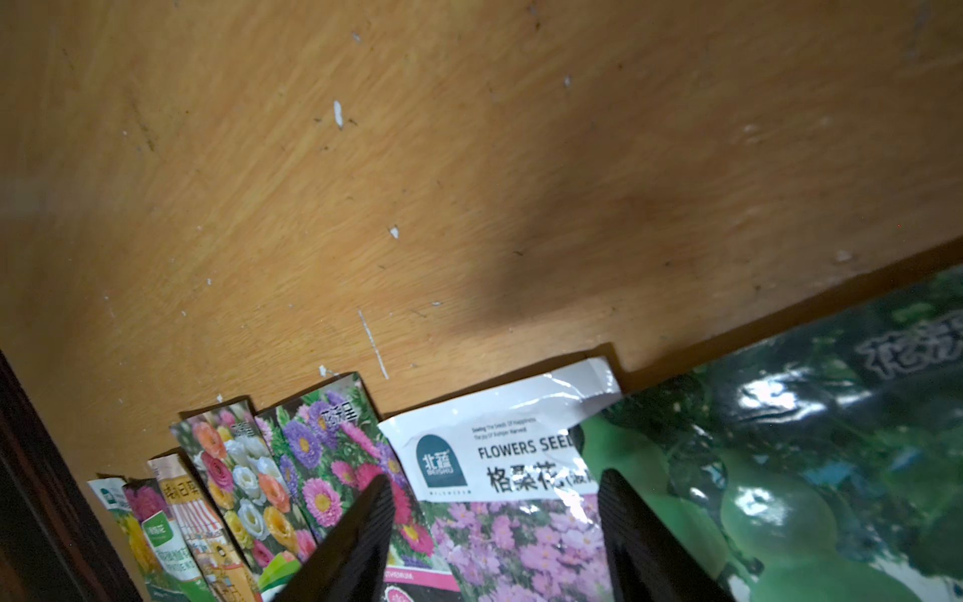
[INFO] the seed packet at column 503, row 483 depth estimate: 14 cm
